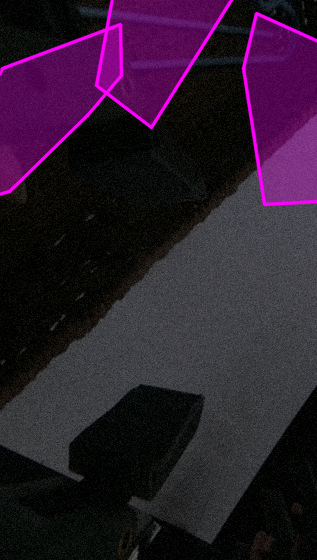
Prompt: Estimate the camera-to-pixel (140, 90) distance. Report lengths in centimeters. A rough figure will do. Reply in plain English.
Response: It's 22 centimetres away.

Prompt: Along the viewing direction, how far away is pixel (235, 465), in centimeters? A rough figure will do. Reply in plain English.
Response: Approximately 46 centimetres.

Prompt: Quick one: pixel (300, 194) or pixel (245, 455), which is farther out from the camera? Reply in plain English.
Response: pixel (245, 455)

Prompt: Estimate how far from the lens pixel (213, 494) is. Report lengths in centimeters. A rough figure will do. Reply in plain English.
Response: I'd say 45 centimetres.

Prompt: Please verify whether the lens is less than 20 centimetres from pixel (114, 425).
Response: yes

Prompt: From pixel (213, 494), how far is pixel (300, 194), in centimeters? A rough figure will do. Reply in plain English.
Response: Somewhere around 47 centimetres.

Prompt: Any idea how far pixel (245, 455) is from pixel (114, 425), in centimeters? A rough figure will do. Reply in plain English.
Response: It comes to 48 centimetres.

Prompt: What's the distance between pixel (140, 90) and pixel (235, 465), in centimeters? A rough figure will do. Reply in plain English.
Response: approx 53 centimetres

